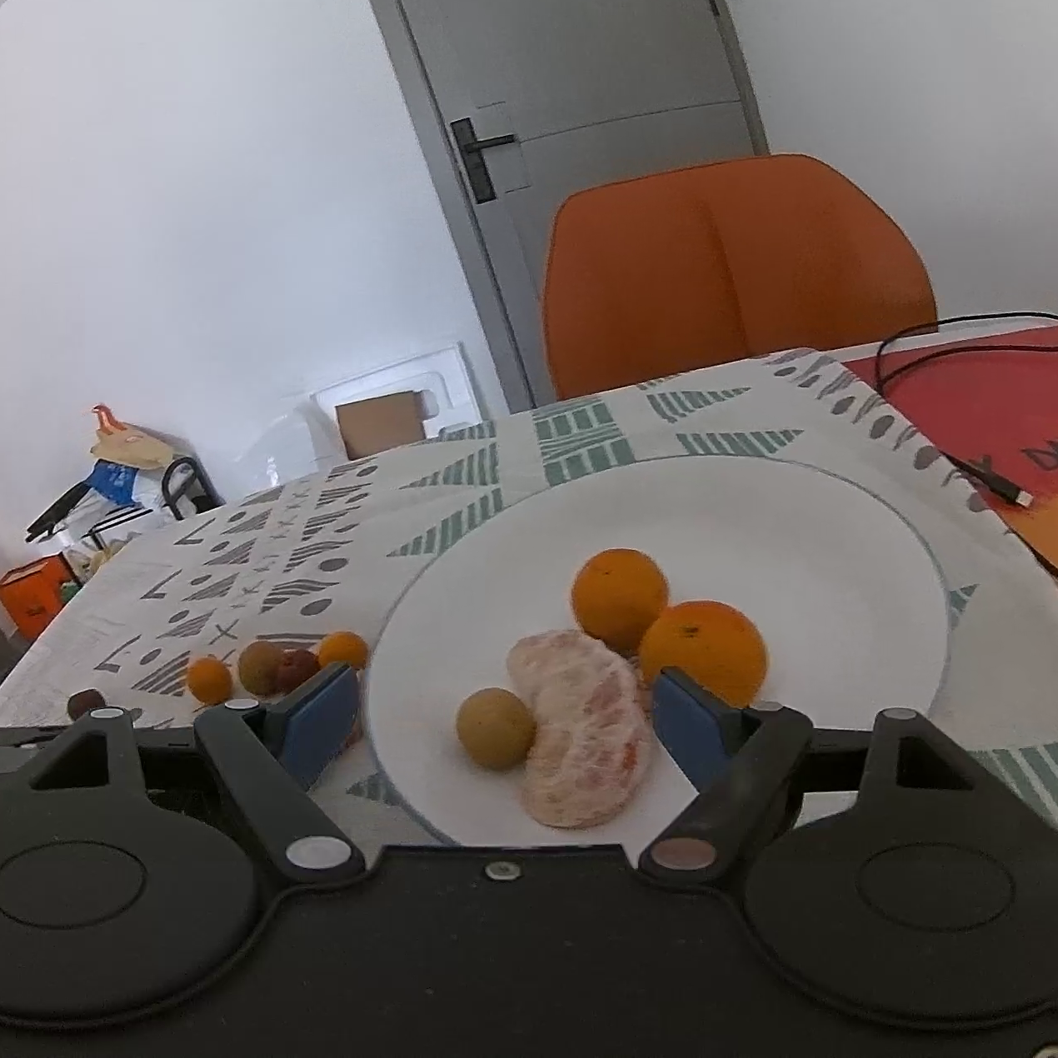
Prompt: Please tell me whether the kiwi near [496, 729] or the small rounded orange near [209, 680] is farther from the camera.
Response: the small rounded orange

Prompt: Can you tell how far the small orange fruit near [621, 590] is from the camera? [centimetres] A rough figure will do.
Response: around 23 centimetres

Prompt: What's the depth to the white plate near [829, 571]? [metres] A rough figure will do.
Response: around 0.21 metres

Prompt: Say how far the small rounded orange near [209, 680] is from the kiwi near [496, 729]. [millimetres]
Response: around 173 millimetres

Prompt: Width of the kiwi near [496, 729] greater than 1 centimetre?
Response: yep

